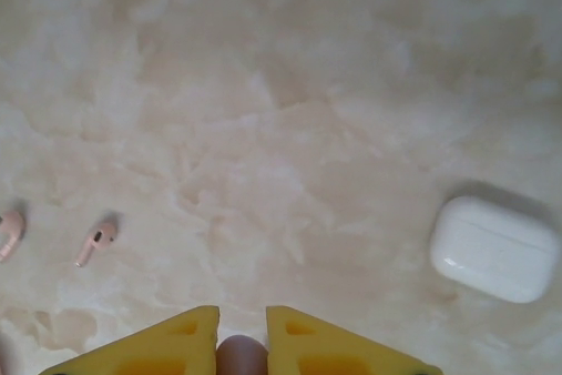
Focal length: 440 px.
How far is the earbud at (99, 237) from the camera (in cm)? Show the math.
True size ≈ 3.1 cm
Opposite edges: (77, 256), (116, 224)
Size in the image = √((116 - 77)² + (256 - 224)²) = 50 px
Depth = focal length · true size / size in the image = 440 · 3.1 / 50 = 27.3 cm
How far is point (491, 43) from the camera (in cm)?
25.2
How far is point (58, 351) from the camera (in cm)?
25.8
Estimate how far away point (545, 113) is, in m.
0.244
